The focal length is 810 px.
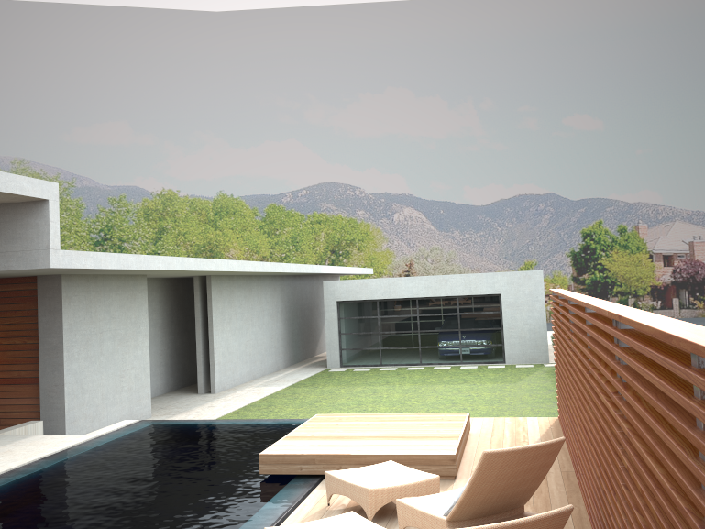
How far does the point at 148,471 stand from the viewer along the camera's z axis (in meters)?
8.91

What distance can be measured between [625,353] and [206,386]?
59.0 ft

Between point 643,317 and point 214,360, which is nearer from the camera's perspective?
point 643,317

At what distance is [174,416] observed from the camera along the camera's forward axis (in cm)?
1674

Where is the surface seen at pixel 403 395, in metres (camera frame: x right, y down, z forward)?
(1.16, 2.98, 18.74)

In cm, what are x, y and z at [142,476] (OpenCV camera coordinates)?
(-225, 227, 868)

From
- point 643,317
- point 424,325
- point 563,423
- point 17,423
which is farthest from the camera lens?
point 424,325

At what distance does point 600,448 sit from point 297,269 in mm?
17981

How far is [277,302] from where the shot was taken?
2616 cm

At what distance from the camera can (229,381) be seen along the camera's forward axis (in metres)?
21.4

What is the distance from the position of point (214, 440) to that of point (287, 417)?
558 cm

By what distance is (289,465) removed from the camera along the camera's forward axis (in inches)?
328

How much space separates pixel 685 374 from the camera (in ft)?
7.61

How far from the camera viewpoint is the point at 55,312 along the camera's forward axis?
1360cm

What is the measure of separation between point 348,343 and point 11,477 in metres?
17.5

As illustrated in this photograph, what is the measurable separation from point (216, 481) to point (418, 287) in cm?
1753

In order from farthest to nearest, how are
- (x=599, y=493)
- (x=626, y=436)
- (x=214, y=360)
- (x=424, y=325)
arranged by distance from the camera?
(x=424, y=325), (x=214, y=360), (x=599, y=493), (x=626, y=436)

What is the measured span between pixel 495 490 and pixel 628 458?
1.83 meters

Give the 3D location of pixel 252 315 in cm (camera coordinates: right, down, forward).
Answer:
(-292, 150, 2360)

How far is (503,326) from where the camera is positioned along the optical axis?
25.0 metres

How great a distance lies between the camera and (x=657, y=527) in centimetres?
316

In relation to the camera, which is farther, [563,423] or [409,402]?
[409,402]

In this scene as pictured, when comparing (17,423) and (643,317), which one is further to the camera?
(17,423)
